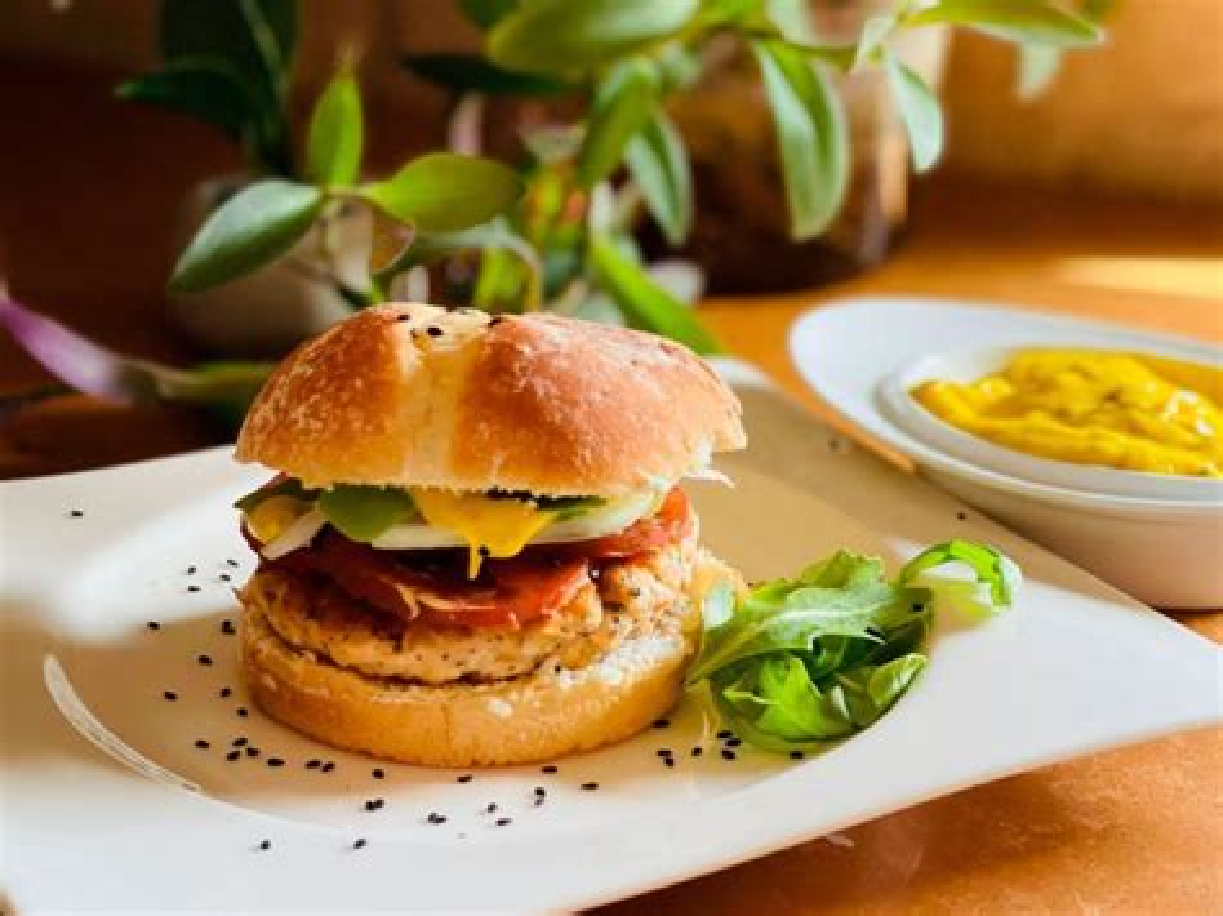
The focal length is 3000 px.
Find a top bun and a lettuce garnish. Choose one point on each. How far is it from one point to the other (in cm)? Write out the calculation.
Top bun: pixel (491, 403), depth ≈ 60.7 cm
Lettuce garnish: pixel (832, 643), depth ≈ 63.0 cm
Difference in the image plane ≈ 8.7 cm
Depth difference = 63.0 − 60.7 = 2.3 cm
Straight-line distance = √(difference in the image plane² + depth difference²) = √(8.7² + 2.3²) = 9.0 cm
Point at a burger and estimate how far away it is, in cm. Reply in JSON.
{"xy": [476, 532], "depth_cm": 60.4}
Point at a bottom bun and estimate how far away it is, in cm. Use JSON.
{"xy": [476, 708], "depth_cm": 61.1}
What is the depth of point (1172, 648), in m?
0.61
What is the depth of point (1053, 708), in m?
0.59
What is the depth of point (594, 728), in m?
0.62
